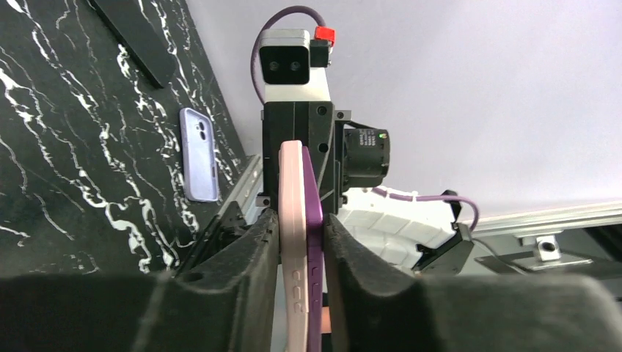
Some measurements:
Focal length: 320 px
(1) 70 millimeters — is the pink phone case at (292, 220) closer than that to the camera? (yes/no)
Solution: no
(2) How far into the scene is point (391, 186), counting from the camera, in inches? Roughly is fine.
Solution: Close to 30 inches.
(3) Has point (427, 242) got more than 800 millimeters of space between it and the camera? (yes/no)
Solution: no
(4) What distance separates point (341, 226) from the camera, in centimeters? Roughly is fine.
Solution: Roughly 12 centimeters.
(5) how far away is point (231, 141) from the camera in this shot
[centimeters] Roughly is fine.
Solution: Roughly 67 centimeters.
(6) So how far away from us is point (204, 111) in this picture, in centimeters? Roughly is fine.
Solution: 58 centimeters.
